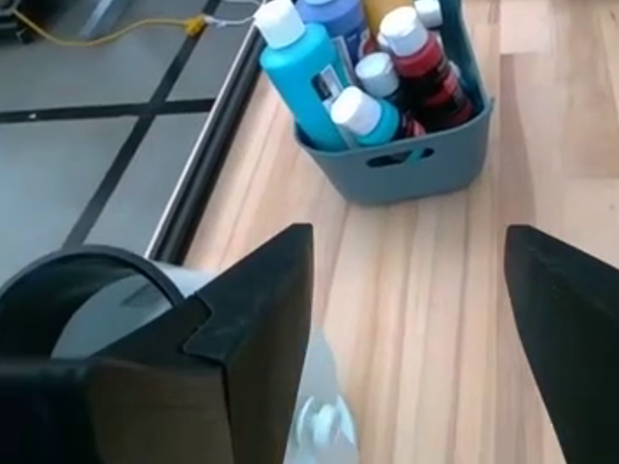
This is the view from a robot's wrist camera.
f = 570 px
Looking at the picture, is the jug at [317, 422] down or up from the tub at [392, 151]? Just say which. Format: JSON
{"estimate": "down"}
As pictured, is the jug at [317, 422] to the left or the right of the gripper fingers? Format: JSON
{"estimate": "left"}
Okay, so there's the tub at [392, 151]. Is the jug at [317, 422] closer to the camera than that, or farther? Format: JSON
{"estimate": "closer"}
